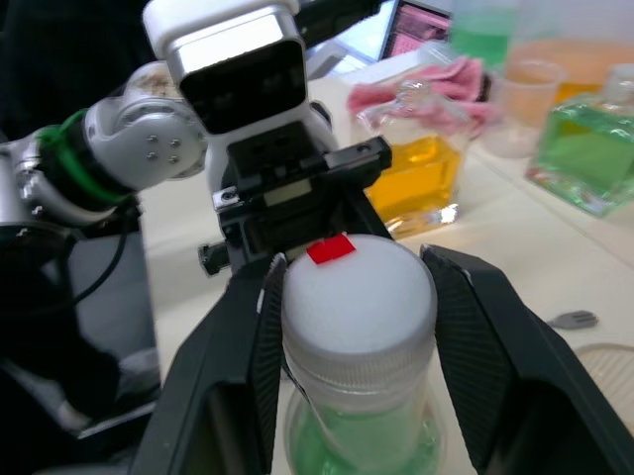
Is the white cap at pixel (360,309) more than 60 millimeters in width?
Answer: Nope.
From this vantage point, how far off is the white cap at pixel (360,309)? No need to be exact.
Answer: Around 84 millimeters.
